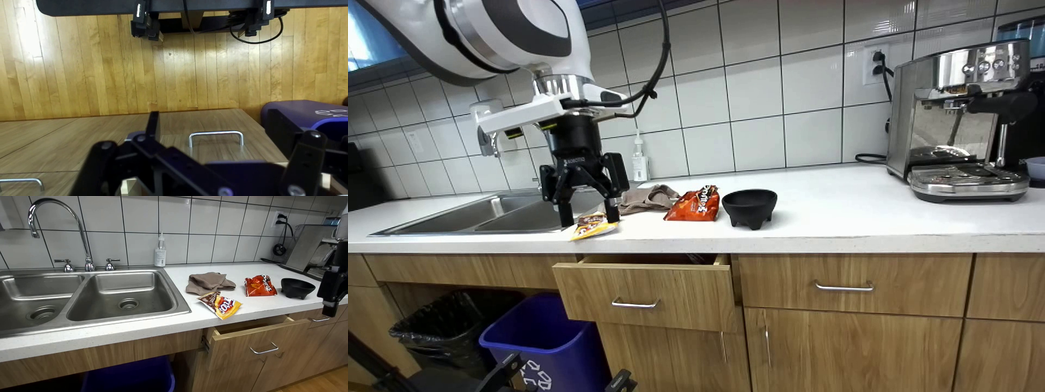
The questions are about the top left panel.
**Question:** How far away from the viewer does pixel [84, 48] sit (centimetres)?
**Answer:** I'd say 110.2 cm.

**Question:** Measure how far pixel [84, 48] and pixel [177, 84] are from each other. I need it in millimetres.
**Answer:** 551 mm

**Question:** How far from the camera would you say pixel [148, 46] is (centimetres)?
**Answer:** That's 108.5 cm.

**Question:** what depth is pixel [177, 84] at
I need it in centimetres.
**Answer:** Close to 111.2 cm.

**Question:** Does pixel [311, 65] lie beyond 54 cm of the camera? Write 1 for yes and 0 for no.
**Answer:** 1

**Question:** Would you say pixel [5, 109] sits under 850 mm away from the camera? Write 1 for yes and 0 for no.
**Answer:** 0

